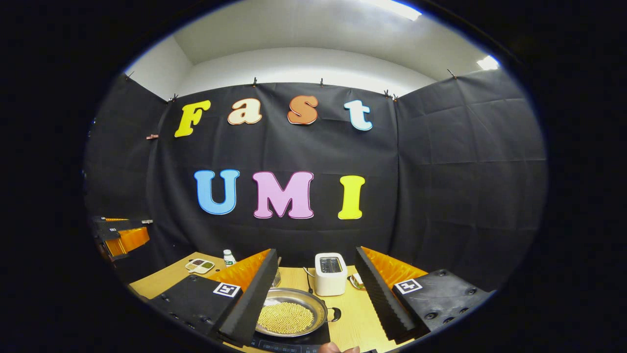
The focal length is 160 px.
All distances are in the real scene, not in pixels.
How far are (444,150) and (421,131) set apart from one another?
0.875 ft

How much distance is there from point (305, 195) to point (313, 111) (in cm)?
69.0

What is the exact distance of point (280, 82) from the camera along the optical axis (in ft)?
3.557

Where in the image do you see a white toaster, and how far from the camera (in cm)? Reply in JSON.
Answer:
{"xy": [329, 273], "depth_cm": 49.9}

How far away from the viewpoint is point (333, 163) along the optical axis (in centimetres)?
101.3

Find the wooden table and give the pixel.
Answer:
(360, 318)

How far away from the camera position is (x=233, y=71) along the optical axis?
105.8cm

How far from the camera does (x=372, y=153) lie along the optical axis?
104.9 centimetres

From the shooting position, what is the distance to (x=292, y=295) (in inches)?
13.67

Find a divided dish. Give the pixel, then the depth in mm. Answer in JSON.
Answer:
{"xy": [200, 265], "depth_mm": 593}

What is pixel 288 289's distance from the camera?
1.165 ft

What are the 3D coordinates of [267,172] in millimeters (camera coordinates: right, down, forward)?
(-297, -53, 970)

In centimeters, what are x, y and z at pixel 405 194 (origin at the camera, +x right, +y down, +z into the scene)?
(65.4, 12.3, 98.7)

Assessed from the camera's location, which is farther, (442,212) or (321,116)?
(321,116)

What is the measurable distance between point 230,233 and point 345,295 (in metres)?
0.819

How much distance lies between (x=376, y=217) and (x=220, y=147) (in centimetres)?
121.1

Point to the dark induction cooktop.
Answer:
[294,341]

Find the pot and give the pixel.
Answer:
[289, 316]

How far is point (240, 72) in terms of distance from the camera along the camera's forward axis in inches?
42.36

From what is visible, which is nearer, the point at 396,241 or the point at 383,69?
the point at 396,241

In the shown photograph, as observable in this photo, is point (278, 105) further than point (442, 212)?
Yes

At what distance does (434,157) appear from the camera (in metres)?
0.793
